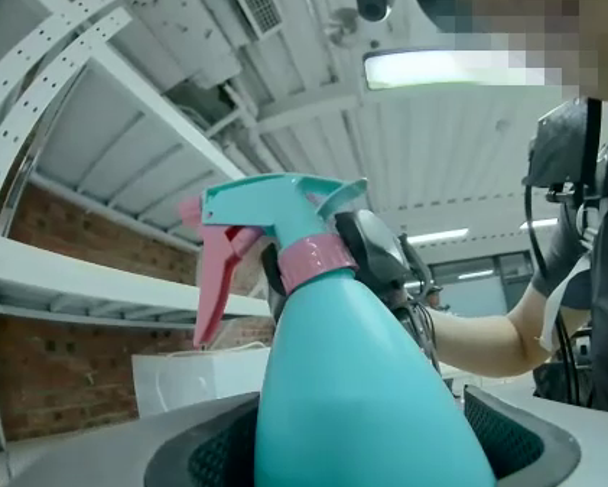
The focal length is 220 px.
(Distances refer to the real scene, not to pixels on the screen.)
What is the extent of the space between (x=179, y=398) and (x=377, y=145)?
221.9cm

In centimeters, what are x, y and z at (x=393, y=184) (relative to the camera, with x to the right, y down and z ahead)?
(102.2, -73.6, 245.0)

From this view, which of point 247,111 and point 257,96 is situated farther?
point 257,96

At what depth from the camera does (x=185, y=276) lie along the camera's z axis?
1.288 m

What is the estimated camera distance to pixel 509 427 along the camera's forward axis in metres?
0.039

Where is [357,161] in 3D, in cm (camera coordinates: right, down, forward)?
(50.4, -84.7, 215.6)

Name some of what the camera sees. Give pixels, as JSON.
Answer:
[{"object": "pink collar", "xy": [309, 260]}, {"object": "bottle", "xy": [363, 479]}]

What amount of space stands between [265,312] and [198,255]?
0.782m

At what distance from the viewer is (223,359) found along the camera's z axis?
559 mm

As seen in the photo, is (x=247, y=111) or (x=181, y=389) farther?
(x=247, y=111)

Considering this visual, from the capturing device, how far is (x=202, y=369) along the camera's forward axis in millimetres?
533

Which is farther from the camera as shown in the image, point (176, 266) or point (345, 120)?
point (345, 120)

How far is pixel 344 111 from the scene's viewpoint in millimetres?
1669

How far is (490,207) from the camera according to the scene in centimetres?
255.0

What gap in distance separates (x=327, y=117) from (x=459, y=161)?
148.1 centimetres

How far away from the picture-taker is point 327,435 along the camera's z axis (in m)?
0.053

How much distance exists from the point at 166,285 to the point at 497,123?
2533 mm

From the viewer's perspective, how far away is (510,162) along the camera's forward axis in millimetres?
1783
